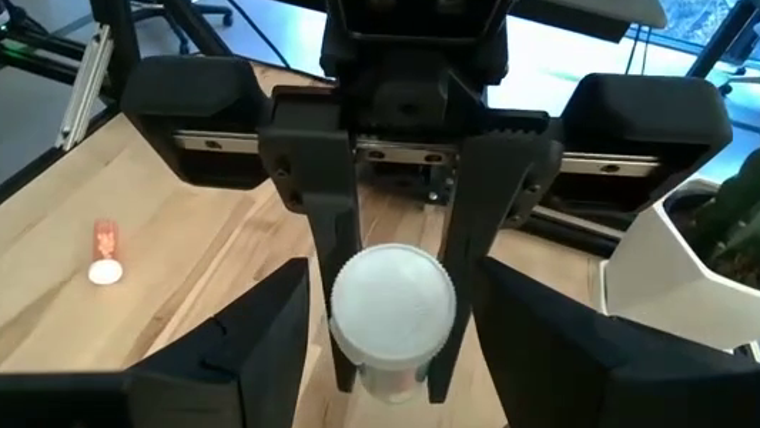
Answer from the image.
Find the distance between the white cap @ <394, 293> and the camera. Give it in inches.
3.7 inches

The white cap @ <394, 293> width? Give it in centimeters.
2.6 centimeters

